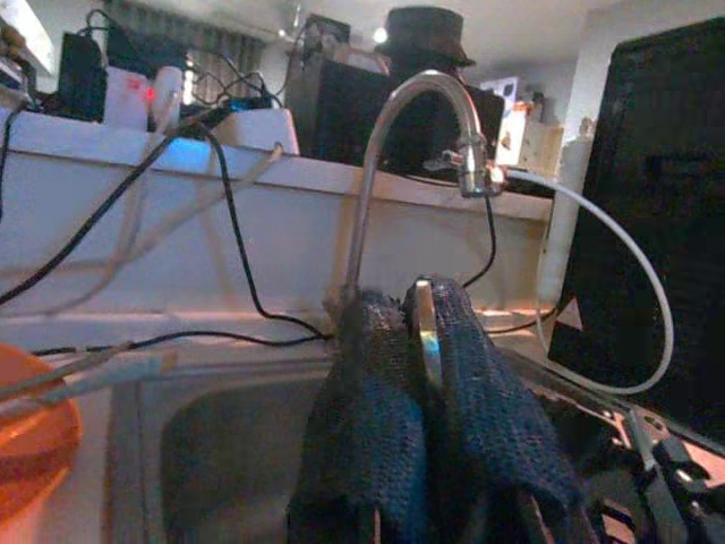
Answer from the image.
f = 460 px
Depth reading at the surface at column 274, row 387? 488 millimetres
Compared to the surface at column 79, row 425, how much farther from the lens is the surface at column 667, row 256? 175 millimetres
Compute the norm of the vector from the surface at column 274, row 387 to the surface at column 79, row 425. 190 millimetres
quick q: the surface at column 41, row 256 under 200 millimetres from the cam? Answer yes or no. no
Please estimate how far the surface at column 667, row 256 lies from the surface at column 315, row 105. 478 millimetres
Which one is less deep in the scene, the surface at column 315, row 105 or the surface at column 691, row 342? the surface at column 691, row 342
